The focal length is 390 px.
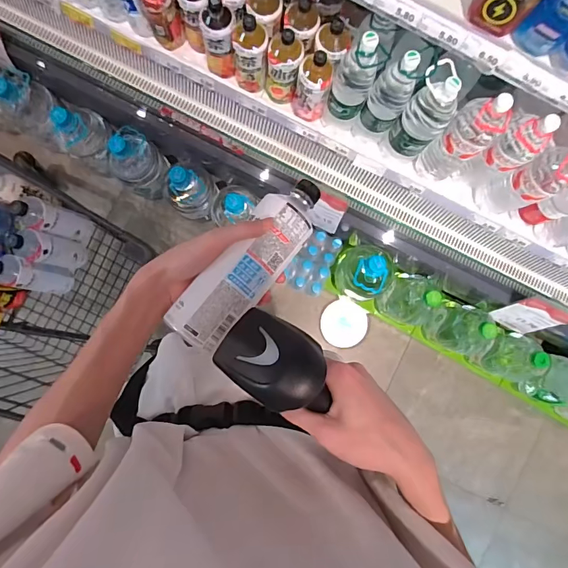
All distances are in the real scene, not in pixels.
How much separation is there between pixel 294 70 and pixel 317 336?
34.53 inches

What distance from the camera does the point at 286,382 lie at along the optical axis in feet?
1.07

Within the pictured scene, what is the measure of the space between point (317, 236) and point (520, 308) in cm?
63.8

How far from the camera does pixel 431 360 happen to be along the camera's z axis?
1.40 metres

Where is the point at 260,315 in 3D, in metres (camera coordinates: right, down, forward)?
(-0.021, 0.029, 0.354)

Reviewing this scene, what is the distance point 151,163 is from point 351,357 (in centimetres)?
97.0

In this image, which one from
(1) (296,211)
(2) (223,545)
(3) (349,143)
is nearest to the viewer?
(2) (223,545)

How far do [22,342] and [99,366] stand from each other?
0.73m

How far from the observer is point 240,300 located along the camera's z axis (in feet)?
1.27

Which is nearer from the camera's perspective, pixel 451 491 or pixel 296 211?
pixel 296 211

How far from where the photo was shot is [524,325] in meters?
1.17

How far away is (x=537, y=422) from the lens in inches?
58.98

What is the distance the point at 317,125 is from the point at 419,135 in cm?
28.9

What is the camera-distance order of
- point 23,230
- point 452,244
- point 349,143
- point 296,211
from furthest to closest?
1. point 452,244
2. point 349,143
3. point 23,230
4. point 296,211

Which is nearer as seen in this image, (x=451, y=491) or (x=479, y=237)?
(x=479, y=237)

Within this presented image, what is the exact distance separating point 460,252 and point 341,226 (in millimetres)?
366

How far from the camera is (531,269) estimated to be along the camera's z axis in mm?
1132

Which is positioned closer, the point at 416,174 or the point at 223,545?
the point at 223,545

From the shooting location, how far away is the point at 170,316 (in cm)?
38.3

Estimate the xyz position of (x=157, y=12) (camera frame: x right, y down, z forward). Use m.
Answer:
(-0.289, -0.623, 0.889)

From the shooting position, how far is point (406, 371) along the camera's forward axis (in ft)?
4.67

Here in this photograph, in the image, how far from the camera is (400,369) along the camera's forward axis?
56.18 inches

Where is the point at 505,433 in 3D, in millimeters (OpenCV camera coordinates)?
(804, 541, 1407)
